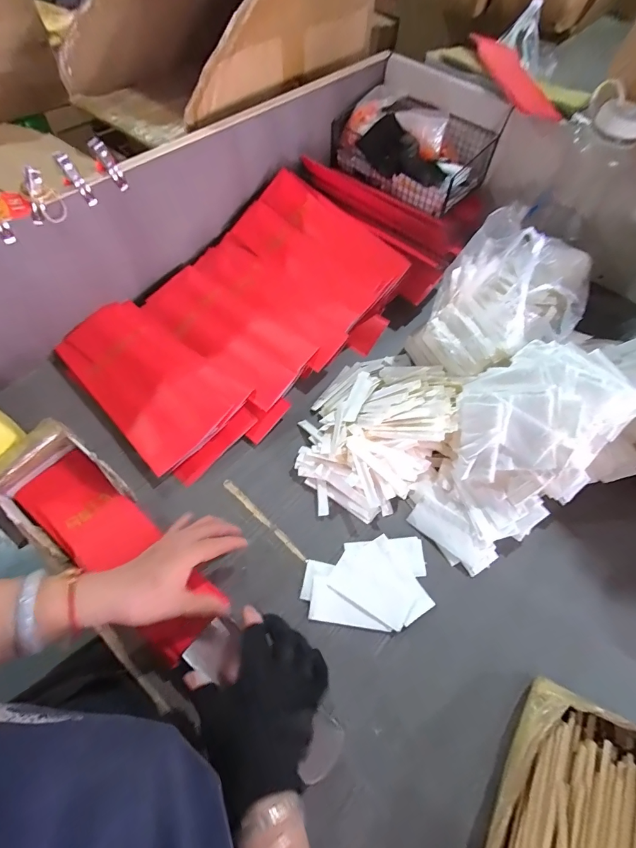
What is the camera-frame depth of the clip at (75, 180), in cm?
47.1
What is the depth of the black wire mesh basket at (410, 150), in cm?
71.2
